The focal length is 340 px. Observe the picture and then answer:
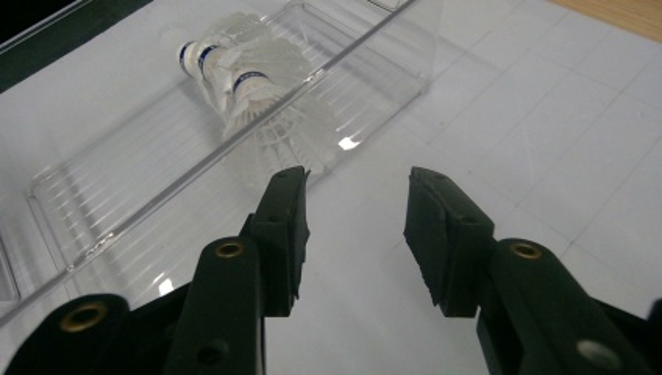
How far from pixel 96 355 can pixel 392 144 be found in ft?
0.601

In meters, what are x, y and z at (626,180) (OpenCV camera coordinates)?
(0.157, -0.004, 0.178)

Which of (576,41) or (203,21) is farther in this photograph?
(203,21)

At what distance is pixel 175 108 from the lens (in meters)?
0.253

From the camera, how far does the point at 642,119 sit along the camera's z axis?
0.193 m

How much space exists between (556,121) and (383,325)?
15.7 centimetres

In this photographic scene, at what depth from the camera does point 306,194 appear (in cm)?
20.3

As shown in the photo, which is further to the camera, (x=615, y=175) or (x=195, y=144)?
(x=195, y=144)

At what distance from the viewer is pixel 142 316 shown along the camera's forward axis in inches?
2.43

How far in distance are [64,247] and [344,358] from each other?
0.186 meters

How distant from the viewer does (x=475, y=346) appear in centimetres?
15.3

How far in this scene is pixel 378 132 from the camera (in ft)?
0.708

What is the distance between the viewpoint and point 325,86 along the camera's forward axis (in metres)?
0.239

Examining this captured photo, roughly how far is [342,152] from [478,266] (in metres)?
0.145

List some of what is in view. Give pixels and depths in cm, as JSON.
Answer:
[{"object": "shuttlecocks", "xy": [252, 94], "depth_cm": 16.9}]

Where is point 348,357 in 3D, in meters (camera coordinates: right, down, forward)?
(0.009, 0.080, 0.159)

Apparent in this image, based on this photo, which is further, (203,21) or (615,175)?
(203,21)

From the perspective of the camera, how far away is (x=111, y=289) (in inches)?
7.56
